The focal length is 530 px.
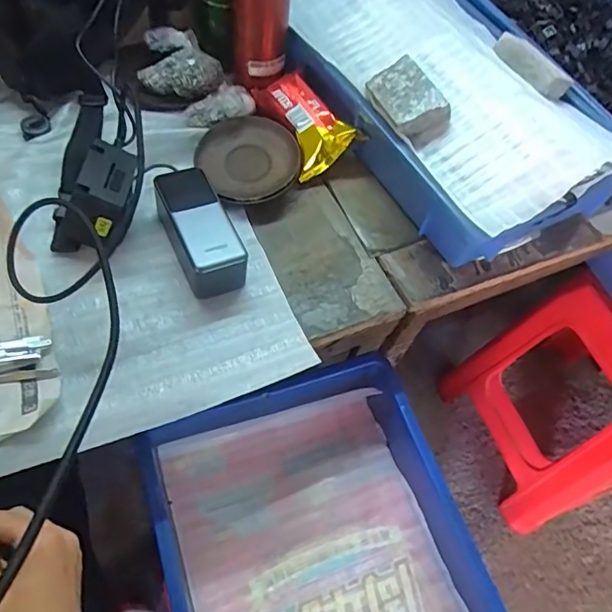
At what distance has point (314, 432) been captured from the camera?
0.610m

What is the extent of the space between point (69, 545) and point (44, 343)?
173 mm

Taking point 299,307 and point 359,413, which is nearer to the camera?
point 299,307

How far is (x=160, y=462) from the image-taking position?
559 mm

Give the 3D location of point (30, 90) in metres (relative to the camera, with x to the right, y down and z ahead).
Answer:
(-0.308, -0.241, 0.593)

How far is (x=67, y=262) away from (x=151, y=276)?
83 mm

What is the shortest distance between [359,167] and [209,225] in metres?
0.219

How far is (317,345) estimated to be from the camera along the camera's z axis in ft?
1.710

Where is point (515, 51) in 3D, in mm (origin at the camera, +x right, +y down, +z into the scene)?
(251, -305, 635)

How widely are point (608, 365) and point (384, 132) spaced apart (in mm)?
520

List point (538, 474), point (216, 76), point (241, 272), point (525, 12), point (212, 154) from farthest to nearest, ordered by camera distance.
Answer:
point (538, 474) → point (525, 12) → point (216, 76) → point (212, 154) → point (241, 272)

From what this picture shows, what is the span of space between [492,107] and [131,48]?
1.448 feet

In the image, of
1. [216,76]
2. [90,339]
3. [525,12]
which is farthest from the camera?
[525,12]

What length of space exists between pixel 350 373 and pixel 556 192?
28.3 cm

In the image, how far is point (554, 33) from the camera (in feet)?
2.461

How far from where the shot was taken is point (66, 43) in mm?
530

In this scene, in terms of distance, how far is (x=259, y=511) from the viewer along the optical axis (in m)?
0.554

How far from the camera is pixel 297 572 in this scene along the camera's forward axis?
53.5 cm

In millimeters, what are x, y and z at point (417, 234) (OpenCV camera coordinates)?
(125, -81, 595)

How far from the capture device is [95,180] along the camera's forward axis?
0.478m

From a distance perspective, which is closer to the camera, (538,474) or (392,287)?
(392,287)

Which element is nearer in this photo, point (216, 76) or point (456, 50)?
point (456, 50)

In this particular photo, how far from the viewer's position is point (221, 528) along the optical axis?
0.540m
